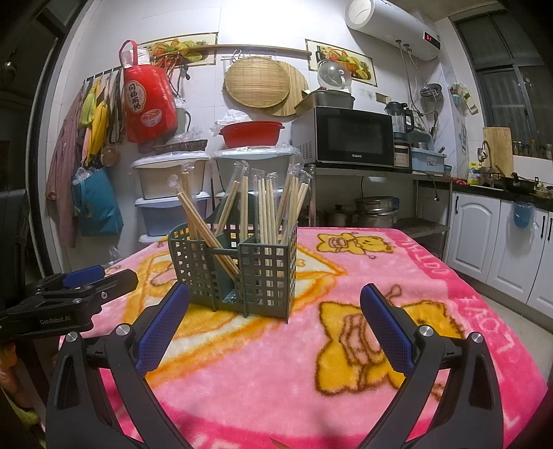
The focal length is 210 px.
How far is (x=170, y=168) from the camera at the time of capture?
0.757 m

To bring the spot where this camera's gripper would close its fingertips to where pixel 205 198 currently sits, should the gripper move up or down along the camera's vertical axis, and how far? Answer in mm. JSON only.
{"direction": "up", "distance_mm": 153}

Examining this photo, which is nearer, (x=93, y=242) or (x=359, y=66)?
(x=93, y=242)

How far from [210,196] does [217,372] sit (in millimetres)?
755

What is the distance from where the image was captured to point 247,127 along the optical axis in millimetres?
801

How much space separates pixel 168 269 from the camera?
42.2 cm

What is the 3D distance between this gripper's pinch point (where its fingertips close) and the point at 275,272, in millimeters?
122

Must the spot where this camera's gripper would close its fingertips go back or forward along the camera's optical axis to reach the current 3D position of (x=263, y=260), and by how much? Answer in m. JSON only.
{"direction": "forward", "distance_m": 0.122}

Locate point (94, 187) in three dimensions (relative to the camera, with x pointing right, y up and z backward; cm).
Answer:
(-88.2, 19.2, -74.5)

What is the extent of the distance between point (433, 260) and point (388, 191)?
3.888 feet

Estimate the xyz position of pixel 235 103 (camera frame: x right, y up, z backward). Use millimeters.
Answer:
(-223, 705, -1047)

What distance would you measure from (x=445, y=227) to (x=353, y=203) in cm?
75.4

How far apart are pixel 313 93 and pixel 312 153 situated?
0.297 m

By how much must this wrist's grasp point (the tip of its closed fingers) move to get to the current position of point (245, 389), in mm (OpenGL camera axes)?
(-28, -116, -25)

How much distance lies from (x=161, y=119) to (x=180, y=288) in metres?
1.014

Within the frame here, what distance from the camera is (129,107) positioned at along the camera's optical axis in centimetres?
70.2

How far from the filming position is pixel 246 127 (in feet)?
2.627

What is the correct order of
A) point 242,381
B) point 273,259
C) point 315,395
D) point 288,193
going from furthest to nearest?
point 288,193
point 273,259
point 242,381
point 315,395

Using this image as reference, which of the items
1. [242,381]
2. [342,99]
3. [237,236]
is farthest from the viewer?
[342,99]

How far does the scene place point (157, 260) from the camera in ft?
1.536

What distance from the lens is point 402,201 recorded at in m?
1.472

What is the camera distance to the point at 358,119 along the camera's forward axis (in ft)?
2.688

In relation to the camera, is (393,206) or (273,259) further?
(393,206)

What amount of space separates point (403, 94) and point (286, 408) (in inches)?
79.87

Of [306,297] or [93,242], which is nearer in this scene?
[306,297]

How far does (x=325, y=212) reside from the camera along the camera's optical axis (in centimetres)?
121.4

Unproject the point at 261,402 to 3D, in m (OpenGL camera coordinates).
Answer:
(-0.012, -0.156, -0.140)
